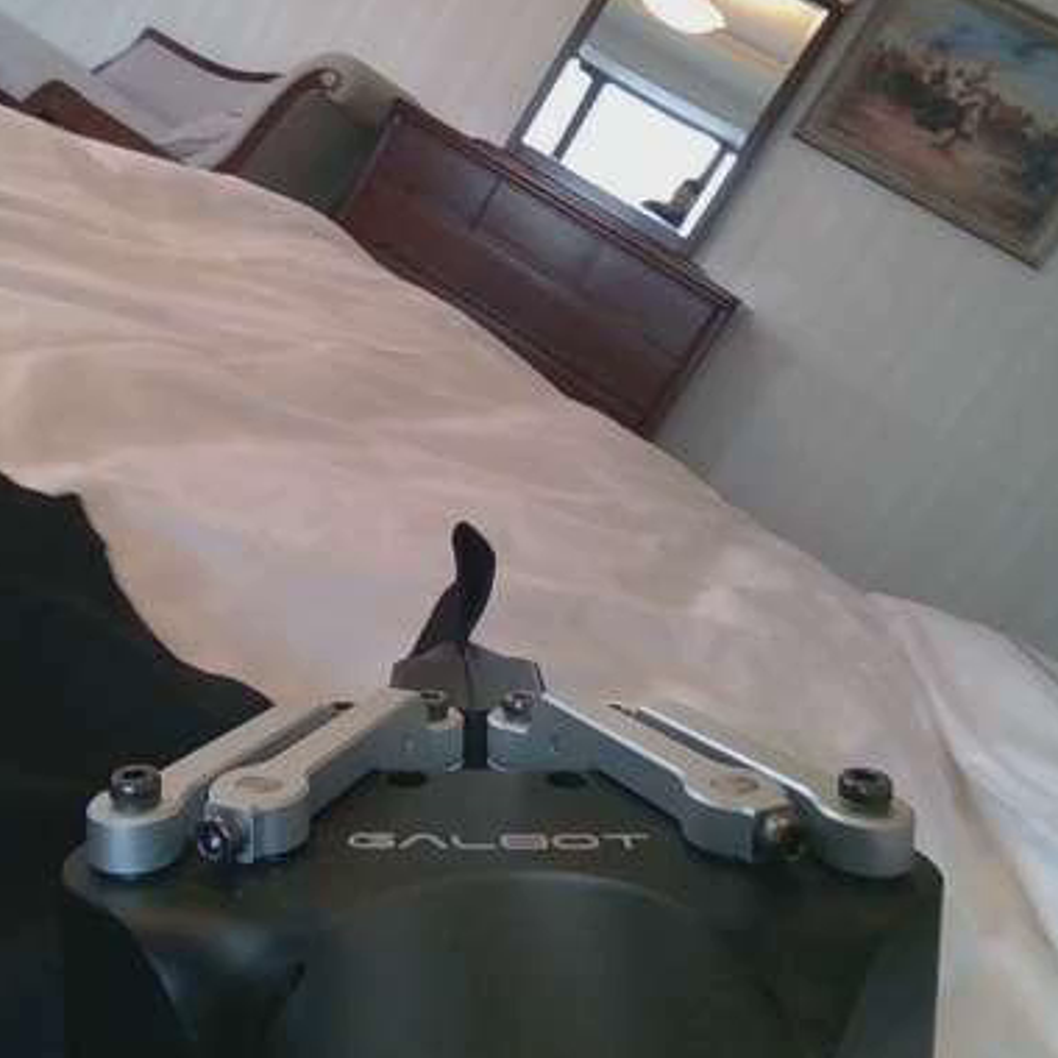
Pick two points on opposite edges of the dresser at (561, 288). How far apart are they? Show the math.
Real size ≈ 108.2 cm
Edges: (366, 169), (694, 369)
Apparent size = √((694 − 366)² + (369 − 169)²) = 384 px
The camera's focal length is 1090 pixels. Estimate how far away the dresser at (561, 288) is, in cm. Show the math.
Depth = focal length × real size / apparent size = 1090 × 108.2 / 384 = 307.1 cm
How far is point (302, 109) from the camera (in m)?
2.951
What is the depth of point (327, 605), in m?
0.515
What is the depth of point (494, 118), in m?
3.434
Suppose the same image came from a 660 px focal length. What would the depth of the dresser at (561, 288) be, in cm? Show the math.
Depth = focal length × real size / apparent size = 660 × 108.2 / 384 = 186.0 cm
